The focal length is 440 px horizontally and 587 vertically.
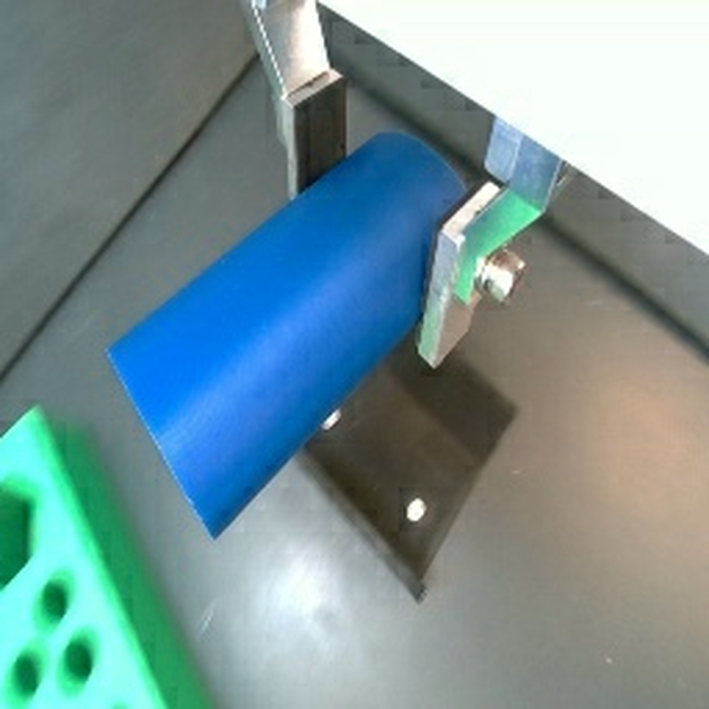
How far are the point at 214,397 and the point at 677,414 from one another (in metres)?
0.321

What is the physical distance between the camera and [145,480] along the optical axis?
12.68 inches

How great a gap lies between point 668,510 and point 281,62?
308mm

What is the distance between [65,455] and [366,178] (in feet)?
0.890

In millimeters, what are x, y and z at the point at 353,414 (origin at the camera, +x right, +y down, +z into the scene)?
(5, 30, 310)

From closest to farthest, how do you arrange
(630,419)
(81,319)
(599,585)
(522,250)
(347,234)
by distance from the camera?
1. (347,234)
2. (599,585)
3. (630,419)
4. (522,250)
5. (81,319)

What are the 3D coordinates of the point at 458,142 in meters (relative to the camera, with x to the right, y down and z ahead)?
(0.091, -0.131, 0.350)

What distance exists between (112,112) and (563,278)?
0.373 metres

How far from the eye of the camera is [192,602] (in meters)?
0.298

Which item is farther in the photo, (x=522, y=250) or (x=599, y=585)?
(x=522, y=250)

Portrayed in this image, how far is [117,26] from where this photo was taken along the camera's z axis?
13.52 inches

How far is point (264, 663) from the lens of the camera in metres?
0.284

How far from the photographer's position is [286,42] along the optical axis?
13.3 cm

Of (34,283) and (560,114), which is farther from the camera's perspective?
(34,283)

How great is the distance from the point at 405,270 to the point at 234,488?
0.068 m

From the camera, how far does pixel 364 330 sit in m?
0.124

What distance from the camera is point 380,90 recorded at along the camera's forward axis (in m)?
0.375

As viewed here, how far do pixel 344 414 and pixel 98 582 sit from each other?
0.173 metres

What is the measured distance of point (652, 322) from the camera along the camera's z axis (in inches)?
12.22

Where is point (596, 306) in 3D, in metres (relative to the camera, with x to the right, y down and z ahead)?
(0.185, -0.029, 0.318)

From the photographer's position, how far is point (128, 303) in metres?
0.361

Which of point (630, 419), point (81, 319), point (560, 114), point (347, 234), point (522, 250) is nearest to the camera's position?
point (560, 114)

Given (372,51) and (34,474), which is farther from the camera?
(372,51)
